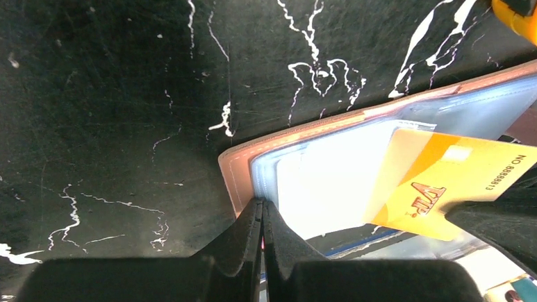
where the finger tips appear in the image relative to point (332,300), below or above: above
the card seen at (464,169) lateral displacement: 3.5 in to the right
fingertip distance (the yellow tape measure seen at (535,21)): 4.6 in
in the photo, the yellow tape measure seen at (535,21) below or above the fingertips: above
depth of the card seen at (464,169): 5.0 in
